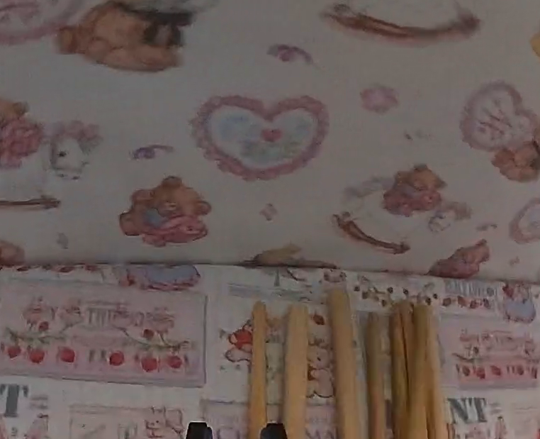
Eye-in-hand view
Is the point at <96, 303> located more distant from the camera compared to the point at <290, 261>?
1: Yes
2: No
2
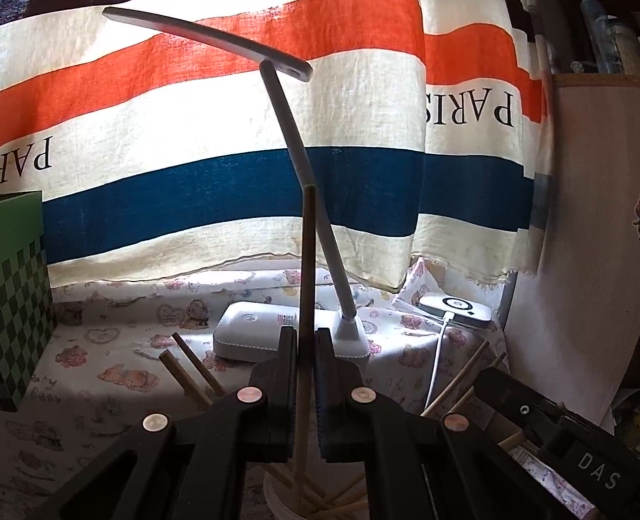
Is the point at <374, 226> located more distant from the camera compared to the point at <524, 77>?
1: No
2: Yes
1
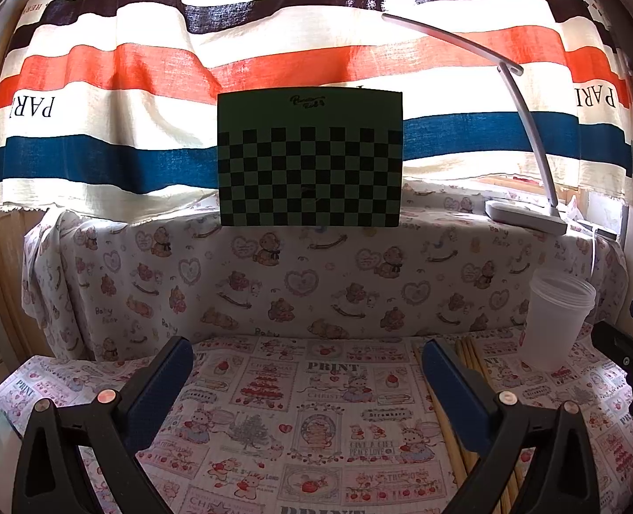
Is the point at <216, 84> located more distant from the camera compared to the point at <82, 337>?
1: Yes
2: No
2
